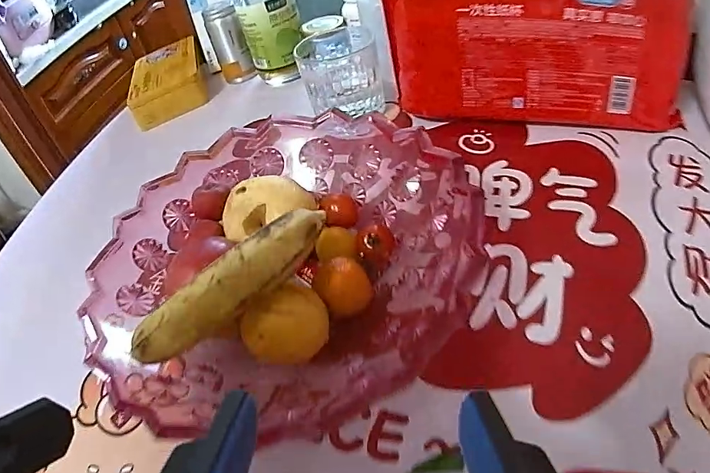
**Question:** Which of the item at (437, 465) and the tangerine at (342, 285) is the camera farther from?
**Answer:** tangerine

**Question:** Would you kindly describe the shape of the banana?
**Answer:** It is long and slightly curved, with a narrower end.

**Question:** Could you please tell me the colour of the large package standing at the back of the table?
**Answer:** Bright red

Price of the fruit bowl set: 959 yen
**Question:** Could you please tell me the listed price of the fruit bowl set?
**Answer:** 959 yen

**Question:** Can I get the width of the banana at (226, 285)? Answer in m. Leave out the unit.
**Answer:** 0.029

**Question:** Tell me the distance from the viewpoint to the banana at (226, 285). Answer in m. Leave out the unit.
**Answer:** 0.248

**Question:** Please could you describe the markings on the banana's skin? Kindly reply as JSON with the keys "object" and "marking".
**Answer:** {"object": "banana", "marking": "dark brown streaks and spots"}

